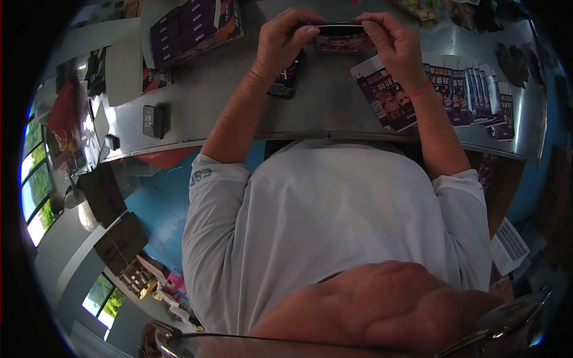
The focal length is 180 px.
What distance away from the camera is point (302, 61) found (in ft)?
0.934

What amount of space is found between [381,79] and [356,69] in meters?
0.050

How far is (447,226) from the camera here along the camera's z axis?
0.170 m

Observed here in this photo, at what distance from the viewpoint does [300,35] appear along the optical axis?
17.3 cm

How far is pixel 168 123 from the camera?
15.80 inches

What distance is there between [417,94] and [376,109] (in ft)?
0.359

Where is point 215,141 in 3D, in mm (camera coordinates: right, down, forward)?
(-138, -65, 260)

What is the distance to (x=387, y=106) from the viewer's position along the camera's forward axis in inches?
11.79

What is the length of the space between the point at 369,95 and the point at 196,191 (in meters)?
0.333

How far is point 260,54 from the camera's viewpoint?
0.663 feet

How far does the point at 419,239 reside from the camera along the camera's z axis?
16.6 centimetres

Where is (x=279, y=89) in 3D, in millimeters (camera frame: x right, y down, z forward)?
(-46, -171, 306)

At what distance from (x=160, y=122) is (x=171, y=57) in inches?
8.84

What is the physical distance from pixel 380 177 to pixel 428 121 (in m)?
0.124

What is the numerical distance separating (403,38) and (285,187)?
0.776 feet

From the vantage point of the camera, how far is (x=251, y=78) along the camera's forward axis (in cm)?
22.7

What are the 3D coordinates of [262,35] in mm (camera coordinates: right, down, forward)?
(-55, -194, 180)

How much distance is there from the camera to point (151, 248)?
219.6cm
